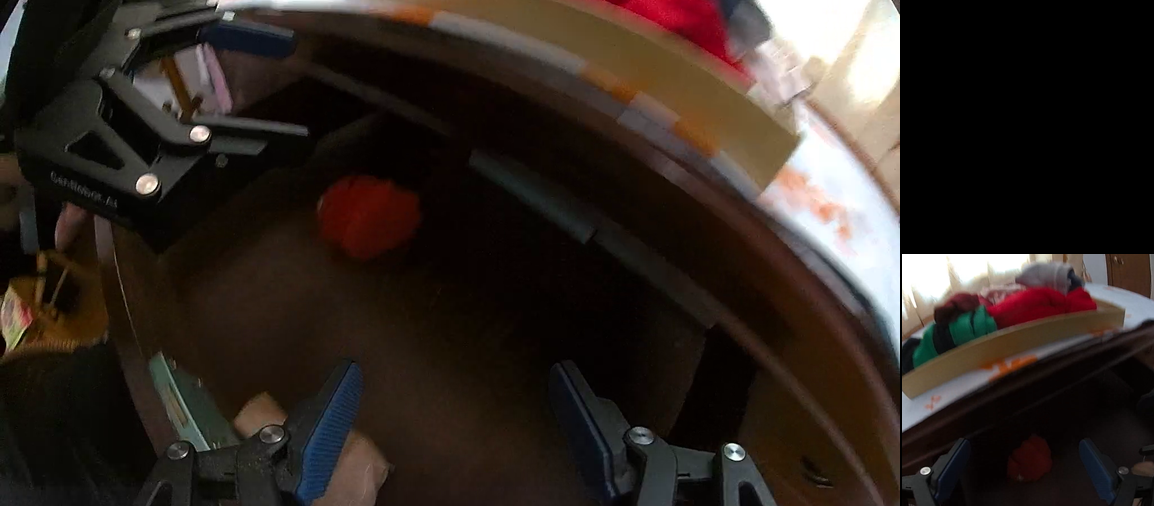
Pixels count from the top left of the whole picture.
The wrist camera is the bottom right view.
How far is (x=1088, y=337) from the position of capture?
0.155 meters

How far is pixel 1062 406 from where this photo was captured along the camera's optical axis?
0.273m

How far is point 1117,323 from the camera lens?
163 millimetres

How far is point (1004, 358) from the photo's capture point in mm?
147

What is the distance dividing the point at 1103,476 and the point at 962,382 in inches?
5.28

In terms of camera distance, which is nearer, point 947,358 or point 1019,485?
point 947,358

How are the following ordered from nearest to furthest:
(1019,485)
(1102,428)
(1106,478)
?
(1106,478), (1019,485), (1102,428)

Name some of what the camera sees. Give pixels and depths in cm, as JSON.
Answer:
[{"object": "tan tray", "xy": [1004, 347], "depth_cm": 14.0}]

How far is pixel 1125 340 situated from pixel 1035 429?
0.657 ft

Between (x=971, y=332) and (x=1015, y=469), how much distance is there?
17.9 centimetres

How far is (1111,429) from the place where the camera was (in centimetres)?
22.0

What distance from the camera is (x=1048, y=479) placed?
17.8 cm

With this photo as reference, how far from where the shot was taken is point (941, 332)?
134mm

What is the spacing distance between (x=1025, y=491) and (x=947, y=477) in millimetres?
156

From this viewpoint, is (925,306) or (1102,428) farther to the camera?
(925,306)

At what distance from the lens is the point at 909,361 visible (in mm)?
128

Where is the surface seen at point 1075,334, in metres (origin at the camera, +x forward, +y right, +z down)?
(0.155, 0.052, -0.052)

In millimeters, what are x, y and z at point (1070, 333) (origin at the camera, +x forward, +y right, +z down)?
(153, 46, -51)
